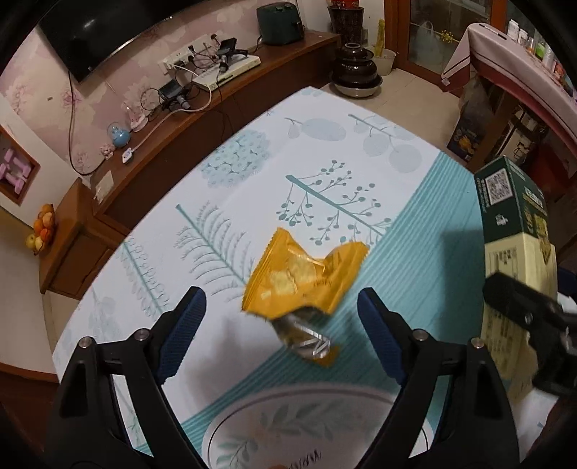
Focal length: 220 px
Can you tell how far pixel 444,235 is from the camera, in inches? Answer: approx. 6.3in
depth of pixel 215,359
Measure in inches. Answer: approx. 6.3in
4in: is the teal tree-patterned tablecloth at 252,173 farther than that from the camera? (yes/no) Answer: yes
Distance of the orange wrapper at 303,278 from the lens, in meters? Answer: approx. 0.155m
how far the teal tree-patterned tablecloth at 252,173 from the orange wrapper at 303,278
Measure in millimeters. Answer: approx. 131mm
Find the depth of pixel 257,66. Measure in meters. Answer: approx. 1.003m
